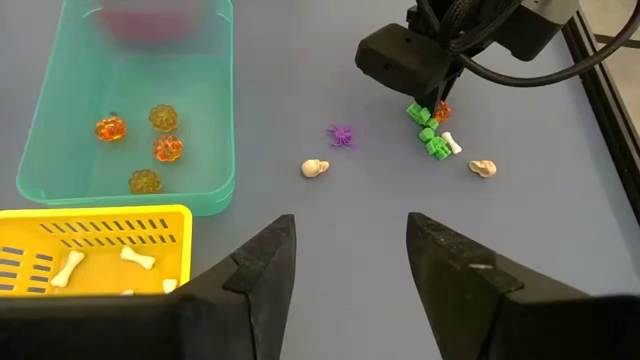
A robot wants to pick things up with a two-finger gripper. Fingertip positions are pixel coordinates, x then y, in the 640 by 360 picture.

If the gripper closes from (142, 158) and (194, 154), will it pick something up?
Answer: Yes

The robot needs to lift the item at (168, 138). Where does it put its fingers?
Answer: [[143, 162], [193, 139]]

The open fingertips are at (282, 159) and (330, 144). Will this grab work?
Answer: No

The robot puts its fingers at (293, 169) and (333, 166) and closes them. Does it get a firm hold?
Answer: Yes

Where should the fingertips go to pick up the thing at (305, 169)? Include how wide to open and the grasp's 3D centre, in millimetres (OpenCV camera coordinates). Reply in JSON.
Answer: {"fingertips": [[311, 154], [318, 189]], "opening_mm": 35, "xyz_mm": [-3, -8, 291]}

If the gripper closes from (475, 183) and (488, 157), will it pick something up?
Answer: Yes

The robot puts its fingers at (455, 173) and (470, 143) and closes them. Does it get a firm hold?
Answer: No

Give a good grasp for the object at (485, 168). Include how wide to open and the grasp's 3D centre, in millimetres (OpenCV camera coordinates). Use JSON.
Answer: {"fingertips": [[474, 181], [484, 155]], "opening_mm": 35, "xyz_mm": [159, -12, 318]}

